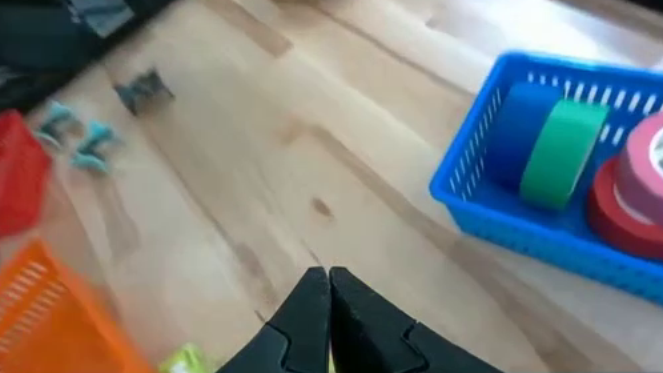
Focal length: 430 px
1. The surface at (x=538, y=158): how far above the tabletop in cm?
5.6 cm
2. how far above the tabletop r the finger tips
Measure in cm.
17.0 cm
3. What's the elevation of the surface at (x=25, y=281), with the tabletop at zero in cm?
3.9 cm
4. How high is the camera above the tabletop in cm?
27.2 cm
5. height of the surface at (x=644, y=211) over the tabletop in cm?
3.3 cm
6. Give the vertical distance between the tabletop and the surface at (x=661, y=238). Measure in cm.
2.7 cm
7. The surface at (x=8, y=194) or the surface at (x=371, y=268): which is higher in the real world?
the surface at (x=8, y=194)
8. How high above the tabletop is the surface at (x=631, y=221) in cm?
2.7 cm
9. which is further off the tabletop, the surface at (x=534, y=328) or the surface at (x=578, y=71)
the surface at (x=578, y=71)
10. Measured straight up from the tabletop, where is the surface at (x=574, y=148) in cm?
6.1 cm
